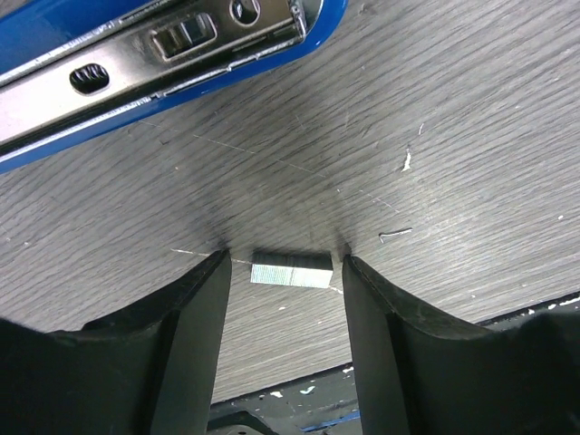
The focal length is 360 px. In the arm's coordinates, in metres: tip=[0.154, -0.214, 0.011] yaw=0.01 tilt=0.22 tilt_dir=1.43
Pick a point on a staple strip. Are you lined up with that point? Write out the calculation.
Staple strip: pixel (291, 271)
Spot straight below the gripper: (284, 258)
Gap right in the picture ≈ 0.003 m
Gap up in the picture ≈ -0.006 m
Picture right, in the arm's axes = (cos(yaw), sin(yaw)) = (cos(0.01), sin(0.01)) = (1.000, 0.010)
Picture up, in the arm's axes = (-sin(yaw), cos(yaw)) = (-0.010, 1.000)
Move = gap right · picture right + gap up · picture up = 0.003 · (1.000, 0.010) + (-0.006) · (-0.010, 1.000) = (0.003, -0.006) m
New position = tip + move = (0.154, -0.214) + (0.003, -0.006) = (0.157, -0.220) m
Length of the move = √(0.003² + (-0.006)²) = 0.007 m
Lined up (within 0.02 m)? 0.007 < 0.02, so yes
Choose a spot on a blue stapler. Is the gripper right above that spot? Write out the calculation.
Blue stapler: pixel (163, 53)
Spot straight below the gripper: (284, 258)
Gap right in the picture ≈ -0.026 m
Gap up in the picture ≈ 0.087 m
Picture right, in the arm's axes = (cos(yaw), sin(yaw)) = (cos(0.01), sin(0.01)) = (1.000, 0.010)
Picture up, in the arm's axes = (-sin(yaw), cos(yaw)) = (-0.010, 1.000)
Move = gap right · picture right + gap up · picture up = -0.026 · (1.000, 0.010) + 0.087 · (-0.010, 1.000) = (-0.027, 0.087) m
New position = tip + move = (0.154, -0.214) + (-0.027, 0.087) = (0.127, -0.127) m
Length of the move = √((-0.027)² + 0.087²) = 0.091 m
Lined up (within 0.02 m)? 0.091 ≥ 0.02, so no
